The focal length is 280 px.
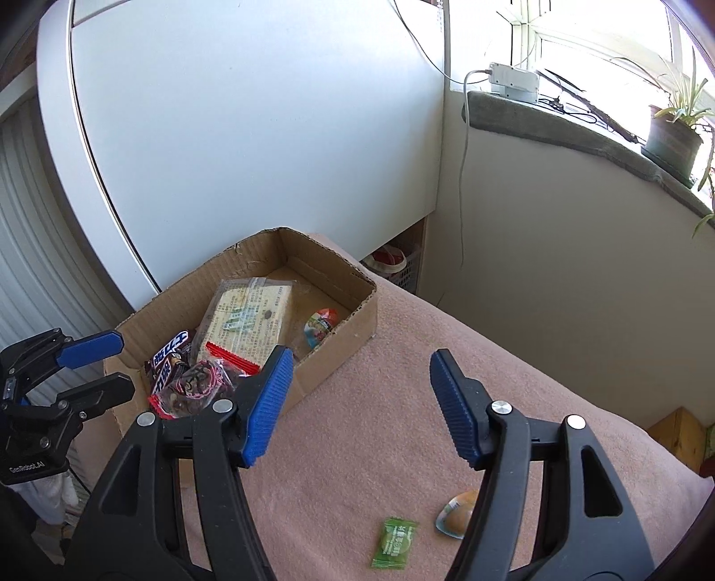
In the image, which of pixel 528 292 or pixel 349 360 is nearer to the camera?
pixel 349 360

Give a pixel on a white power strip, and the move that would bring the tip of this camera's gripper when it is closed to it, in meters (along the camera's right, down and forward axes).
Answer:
[514,81], offset (0.324, -0.459, 0.262)

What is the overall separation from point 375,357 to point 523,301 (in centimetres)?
49.8

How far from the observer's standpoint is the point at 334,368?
24.0cm

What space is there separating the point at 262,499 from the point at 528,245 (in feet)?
2.026

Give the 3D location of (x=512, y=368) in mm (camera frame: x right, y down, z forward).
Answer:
(149, 83, 229)

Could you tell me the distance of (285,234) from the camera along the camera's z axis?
0.312m

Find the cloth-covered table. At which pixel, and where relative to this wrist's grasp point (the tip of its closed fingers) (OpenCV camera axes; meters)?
(402, 447), offset (0.034, 0.095, 0.061)

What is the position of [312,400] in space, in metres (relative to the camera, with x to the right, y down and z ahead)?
(-0.041, 0.104, 0.224)

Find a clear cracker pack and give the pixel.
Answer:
(246,322)

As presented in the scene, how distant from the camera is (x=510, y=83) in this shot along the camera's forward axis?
15.64 inches

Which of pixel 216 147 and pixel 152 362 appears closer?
pixel 152 362

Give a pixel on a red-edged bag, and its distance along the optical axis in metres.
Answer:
(201, 380), 0.162 metres

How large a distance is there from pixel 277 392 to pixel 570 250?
0.584 m

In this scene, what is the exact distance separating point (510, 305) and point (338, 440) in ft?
1.900

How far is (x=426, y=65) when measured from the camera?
395mm

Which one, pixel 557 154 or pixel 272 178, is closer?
pixel 272 178

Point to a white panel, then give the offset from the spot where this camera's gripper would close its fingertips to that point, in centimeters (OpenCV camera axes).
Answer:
[250,134], offset (-12.8, -21.0, 14.3)

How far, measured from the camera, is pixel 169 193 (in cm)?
23.4

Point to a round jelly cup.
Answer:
[320,331]

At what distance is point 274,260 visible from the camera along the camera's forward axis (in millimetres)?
334

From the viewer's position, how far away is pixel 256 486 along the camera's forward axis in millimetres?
164

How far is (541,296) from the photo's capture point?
21.00 inches
